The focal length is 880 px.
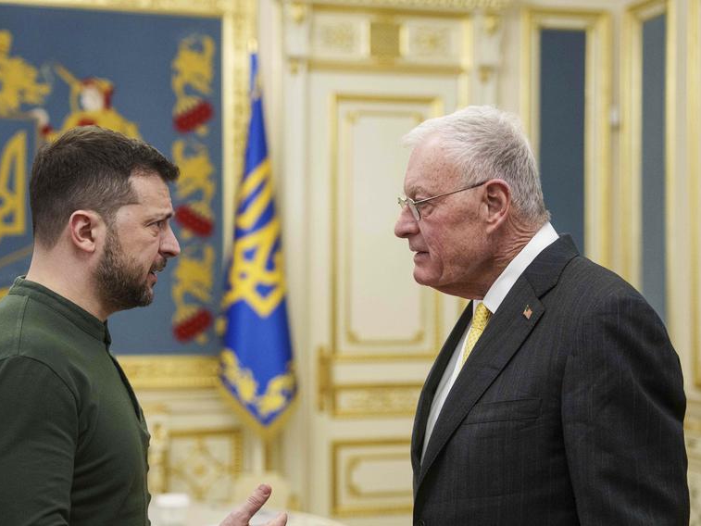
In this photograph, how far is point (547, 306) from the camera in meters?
1.62

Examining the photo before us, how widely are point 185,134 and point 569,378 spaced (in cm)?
355

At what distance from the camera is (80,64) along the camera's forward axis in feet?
14.9

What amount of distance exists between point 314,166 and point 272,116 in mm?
353

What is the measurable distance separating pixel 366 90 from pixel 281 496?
2.26 metres

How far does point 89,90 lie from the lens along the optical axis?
455 cm

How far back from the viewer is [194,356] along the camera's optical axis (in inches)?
184

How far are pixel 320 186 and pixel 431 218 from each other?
10.1ft

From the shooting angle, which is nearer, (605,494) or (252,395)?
(605,494)

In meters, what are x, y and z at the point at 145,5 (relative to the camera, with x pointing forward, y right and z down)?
(4.64, -1.08, -1.36)

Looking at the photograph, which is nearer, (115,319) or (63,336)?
(63,336)

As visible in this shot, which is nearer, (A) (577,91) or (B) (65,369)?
(B) (65,369)

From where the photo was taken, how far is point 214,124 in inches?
186

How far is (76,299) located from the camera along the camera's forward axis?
149 cm

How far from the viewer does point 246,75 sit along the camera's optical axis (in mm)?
4737

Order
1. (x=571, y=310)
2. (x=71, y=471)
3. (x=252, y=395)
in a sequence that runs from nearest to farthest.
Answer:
(x=71, y=471)
(x=571, y=310)
(x=252, y=395)

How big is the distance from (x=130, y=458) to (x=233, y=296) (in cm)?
308

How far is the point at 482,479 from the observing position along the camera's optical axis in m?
1.55

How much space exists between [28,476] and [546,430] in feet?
2.75

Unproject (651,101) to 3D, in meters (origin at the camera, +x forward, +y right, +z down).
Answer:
(4.90, 1.65, -0.89)

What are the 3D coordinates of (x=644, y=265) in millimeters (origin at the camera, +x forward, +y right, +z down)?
(5007, 1646, 13)

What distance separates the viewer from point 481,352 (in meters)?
1.66

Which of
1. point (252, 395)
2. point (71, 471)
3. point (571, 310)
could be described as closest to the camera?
point (71, 471)
